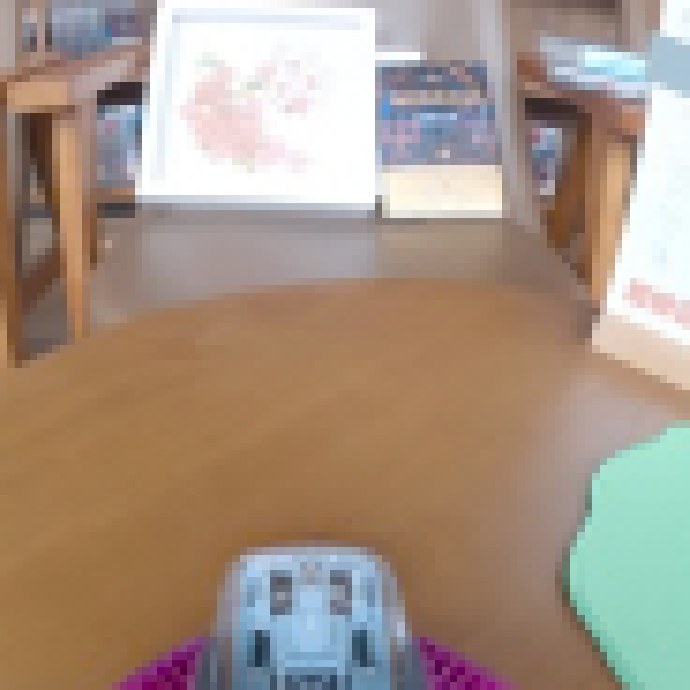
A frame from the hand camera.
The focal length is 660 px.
Operator: Compare the depth of the spot at <648, 341> and the spot at <123, 168>. Which is farther?
a) the spot at <648, 341> b) the spot at <123, 168>
Robot: b)
Operator: Find out if the spot at <506, 138> is farther than 200 cm from the camera
a) No b) Yes
Robot: a)
Operator: What depth does the camera see the spot at <48, 273> at?
a) 61 cm b) 94 cm
Robot: b)
Operator: What's the camera's distance to the spot at <528, 423>?
a) 58 cm b) 32 cm c) 107 cm
Robot: b)
